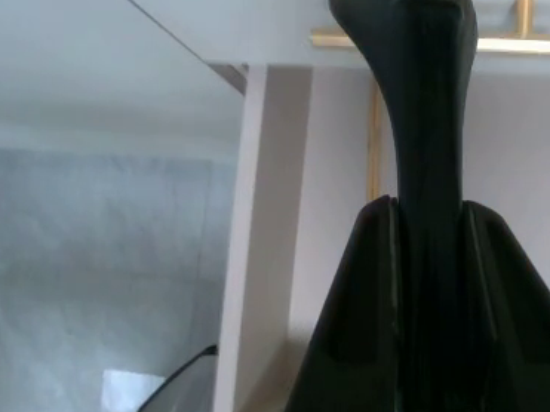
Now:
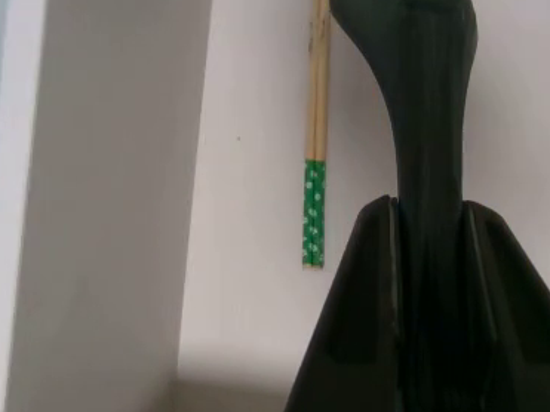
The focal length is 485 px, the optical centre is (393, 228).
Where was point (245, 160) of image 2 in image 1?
[329, 211]
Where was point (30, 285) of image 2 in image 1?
[248, 282]
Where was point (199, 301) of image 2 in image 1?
[301, 294]
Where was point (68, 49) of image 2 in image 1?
[262, 167]
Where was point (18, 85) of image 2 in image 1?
[247, 188]
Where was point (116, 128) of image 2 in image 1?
[273, 200]
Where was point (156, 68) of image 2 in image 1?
[287, 164]
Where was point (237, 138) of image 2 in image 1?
[325, 198]
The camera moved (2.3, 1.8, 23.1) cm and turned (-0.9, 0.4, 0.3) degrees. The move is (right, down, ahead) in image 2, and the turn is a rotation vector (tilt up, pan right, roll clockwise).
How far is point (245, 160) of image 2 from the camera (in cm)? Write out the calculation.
Same point in image 1: (329, 211)
Lens distortion: small
Without the rotation = (329, 211) rotated by (0.9, -0.4, -0.3) degrees = (325, 204)
Shift in x = 325 − 245 = 80 px
Pixels from centre = 325 − 393 = -68 px
Depth = (focal length × move right − pixels from centre × move ahead) / shift = (485 × 2.3 − (-68) × 23.1) / 80 = (1115.5 − (-1570.8)) / 80 = 2686.3 / 80 = 33.6 cm
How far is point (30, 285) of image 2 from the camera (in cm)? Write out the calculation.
Same point in image 1: (248, 282)
Lens distortion: small
Without the rotation = (248, 282) rotated by (0.9, -0.4, -0.3) degrees = (245, 275)
Shift in x = 245 − 30 = 215 px
Pixels from centre = 245 − 393 = -148 px
Depth = (focal length × move right − pixels from centre × move ahead) / shift = (485 × 2.3 − (-148) × 23.1) / 215 = (1115.5 − (-3418.8)) / 215 = 4534.3 / 215 = 21.1 cm
